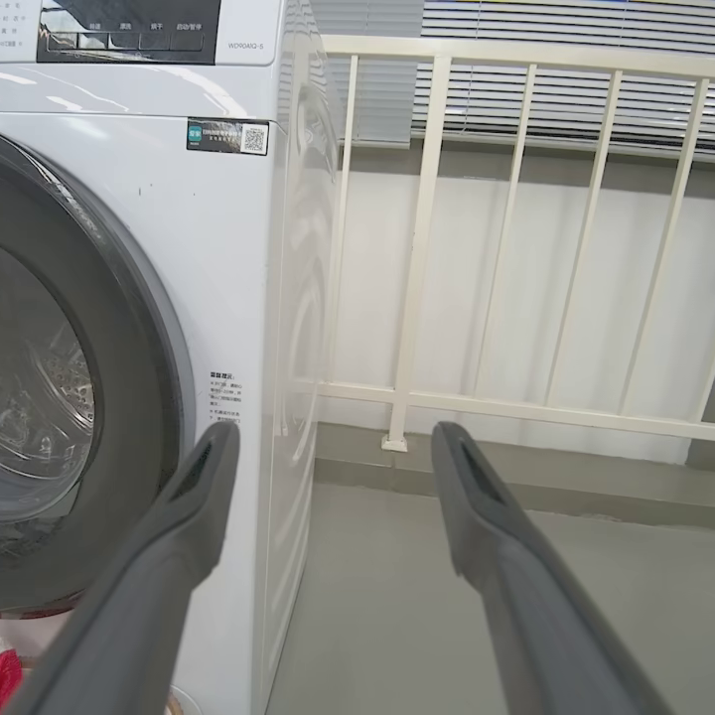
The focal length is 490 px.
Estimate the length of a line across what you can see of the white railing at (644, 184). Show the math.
True span ≈ 87.7 cm
Edge pixels: (626, 430), (655, 52)
Span in the image = √((655 − 626)² + (430 − 52)²) = 379 px
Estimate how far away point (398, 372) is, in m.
1.329
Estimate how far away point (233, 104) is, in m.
0.377
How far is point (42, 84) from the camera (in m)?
0.394
